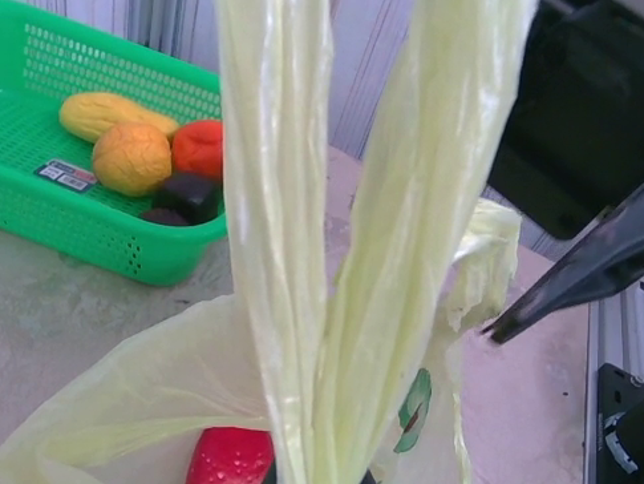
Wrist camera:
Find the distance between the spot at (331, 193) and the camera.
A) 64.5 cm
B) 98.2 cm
A) 64.5 cm
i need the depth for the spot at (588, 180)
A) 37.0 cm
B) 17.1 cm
B) 17.1 cm
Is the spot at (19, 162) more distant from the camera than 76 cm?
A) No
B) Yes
A) No
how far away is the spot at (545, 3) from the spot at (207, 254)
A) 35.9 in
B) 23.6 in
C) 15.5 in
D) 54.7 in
C) 15.5 in
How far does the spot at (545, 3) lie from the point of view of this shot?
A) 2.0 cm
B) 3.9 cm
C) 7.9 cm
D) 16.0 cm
D) 16.0 cm
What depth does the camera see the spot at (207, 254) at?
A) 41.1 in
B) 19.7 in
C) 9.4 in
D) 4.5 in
B) 19.7 in
